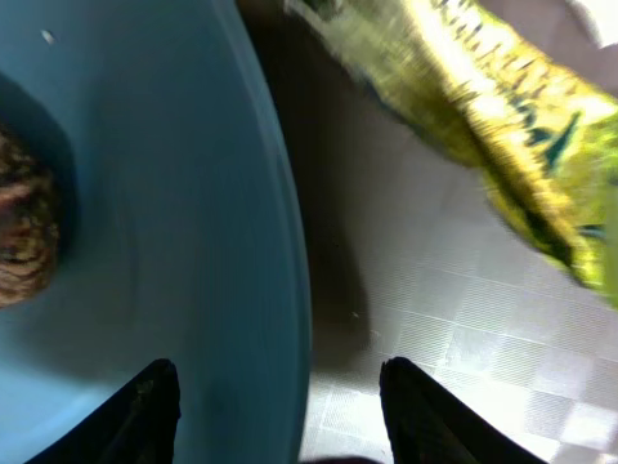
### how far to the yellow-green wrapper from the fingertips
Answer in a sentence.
That's about 75 mm.

